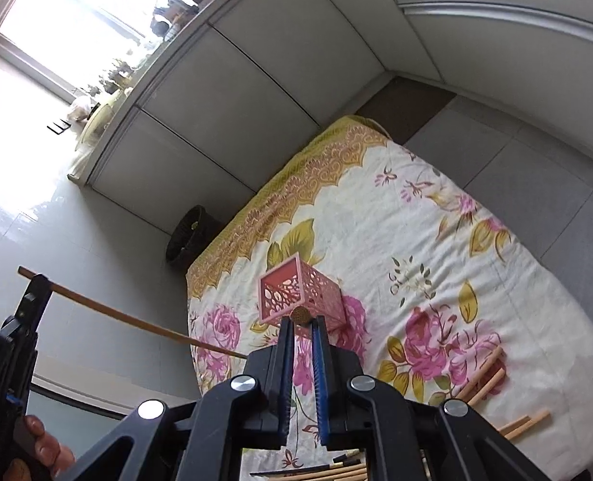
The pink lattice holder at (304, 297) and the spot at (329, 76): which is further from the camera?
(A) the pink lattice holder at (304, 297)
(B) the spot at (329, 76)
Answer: (B) the spot at (329, 76)
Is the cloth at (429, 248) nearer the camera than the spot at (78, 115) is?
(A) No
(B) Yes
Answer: (B) Yes
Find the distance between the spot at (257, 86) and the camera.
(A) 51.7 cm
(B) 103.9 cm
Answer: (B) 103.9 cm
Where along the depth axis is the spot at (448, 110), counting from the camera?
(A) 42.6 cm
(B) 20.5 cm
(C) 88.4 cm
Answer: (C) 88.4 cm
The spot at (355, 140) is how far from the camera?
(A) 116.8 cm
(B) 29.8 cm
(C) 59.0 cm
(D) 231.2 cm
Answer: (C) 59.0 cm
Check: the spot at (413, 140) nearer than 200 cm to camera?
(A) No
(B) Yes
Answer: (B) Yes
